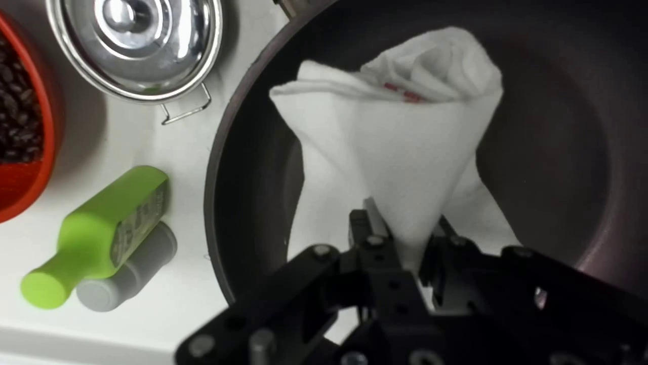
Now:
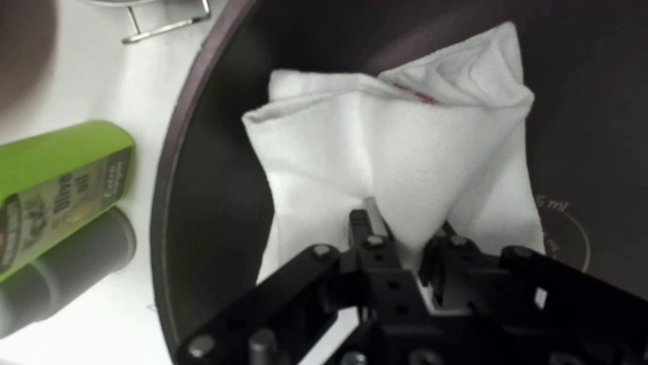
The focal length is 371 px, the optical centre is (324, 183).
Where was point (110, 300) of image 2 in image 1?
[164, 285]
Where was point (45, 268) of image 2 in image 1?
[131, 264]
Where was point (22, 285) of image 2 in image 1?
[121, 274]
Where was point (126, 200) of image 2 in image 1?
[166, 215]
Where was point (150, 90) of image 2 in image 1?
[174, 142]
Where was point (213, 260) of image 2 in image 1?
[233, 244]
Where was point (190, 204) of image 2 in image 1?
[215, 212]
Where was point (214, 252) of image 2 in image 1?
[232, 239]
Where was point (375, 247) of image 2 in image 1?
on the gripper
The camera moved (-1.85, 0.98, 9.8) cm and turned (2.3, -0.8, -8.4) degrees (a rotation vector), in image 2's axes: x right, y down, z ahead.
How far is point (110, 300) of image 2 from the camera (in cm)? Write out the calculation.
Match in image 1: (164, 285)
Lens distortion: small
Corrected for the turn = (164, 285) rotated by (-2.3, 0.8, 8.4) degrees = (154, 276)
Disparity in x = 154 - 110 = 44 px
Pixels from centre = 154 - 324 = -170 px
Depth = (focal length * move right - pixels from centre * move ahead) / disparity = (371 * (-1.85) - (-170) * 9.8) / 44 = (-686.35 - (-1666)) / 44 = 979.65 / 44 = 22.3 cm
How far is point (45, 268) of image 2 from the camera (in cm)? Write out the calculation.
Match in image 1: (131, 264)
Lens distortion: small
Corrected for the turn = (131, 264) rotated by (-2.3, 0.8, 8.4) degrees = (125, 250)
Disparity in x = 125 - 45 = 80 px
Pixels from centre = 125 - 324 = -199 px
Depth = (focal length * move right - pixels from centre * move ahead) / disparity = (371 * (-1.85) - (-199) * 9.8) / 80 = (-686.35 - (-1950.2)) / 80 = 1263.85 / 80 = 15.8 cm
